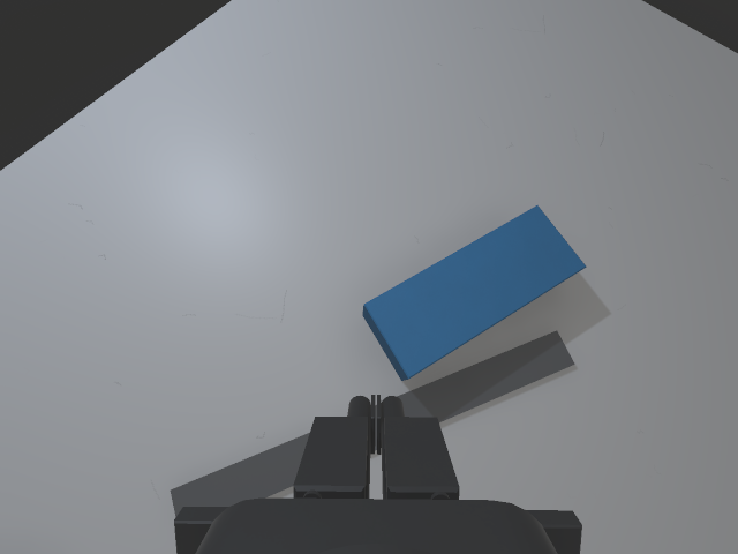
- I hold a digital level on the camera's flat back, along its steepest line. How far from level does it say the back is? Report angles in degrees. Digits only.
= 18
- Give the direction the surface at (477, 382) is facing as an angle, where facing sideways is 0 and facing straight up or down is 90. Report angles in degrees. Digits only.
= 90
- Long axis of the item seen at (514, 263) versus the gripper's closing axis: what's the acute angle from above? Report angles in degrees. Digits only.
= 31
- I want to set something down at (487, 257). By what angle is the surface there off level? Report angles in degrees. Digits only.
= 0
